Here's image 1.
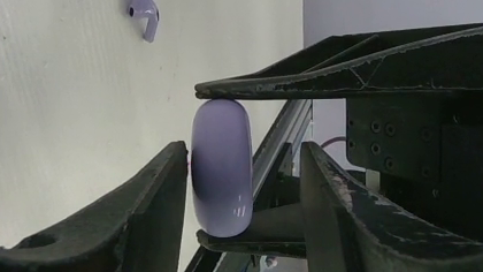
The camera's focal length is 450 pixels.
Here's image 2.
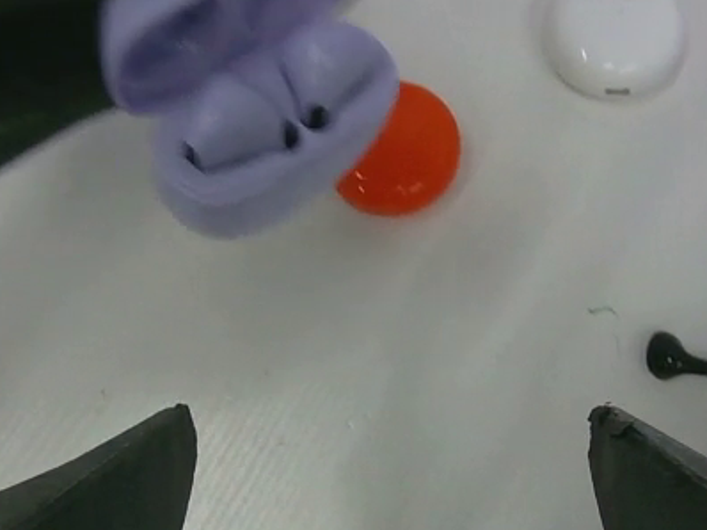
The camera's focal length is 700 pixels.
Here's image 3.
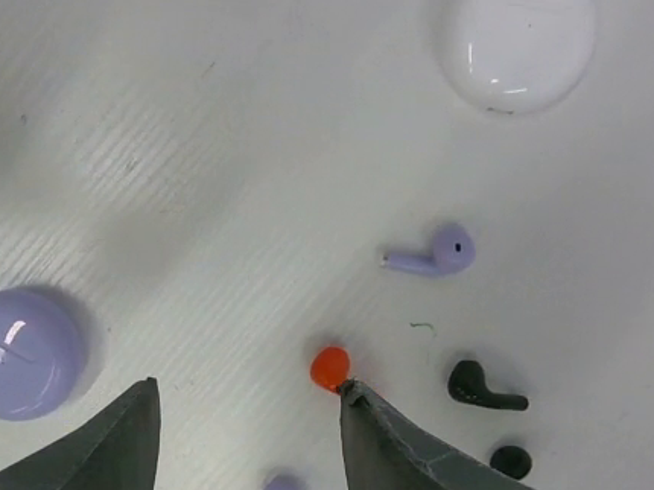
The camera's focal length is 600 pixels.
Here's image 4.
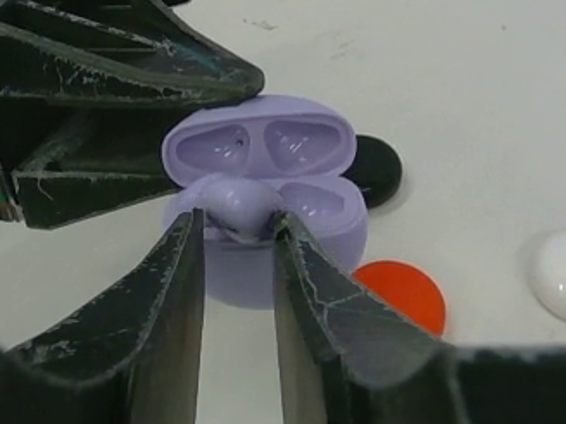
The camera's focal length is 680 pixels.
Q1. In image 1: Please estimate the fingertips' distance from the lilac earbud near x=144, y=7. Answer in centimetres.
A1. The fingertips are 14.2cm from the lilac earbud near x=144, y=7.

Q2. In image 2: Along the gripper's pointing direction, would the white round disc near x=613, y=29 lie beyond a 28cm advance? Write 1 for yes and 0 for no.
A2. 0

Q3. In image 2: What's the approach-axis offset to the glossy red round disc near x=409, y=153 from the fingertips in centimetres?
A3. 11.8cm or so.

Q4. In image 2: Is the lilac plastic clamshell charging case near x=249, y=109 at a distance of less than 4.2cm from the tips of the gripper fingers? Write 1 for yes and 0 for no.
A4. 0

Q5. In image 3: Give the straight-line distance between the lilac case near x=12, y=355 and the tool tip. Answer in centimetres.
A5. 10.8cm from the fingertips.

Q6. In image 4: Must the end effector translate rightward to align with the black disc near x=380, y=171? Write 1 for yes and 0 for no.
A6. 1

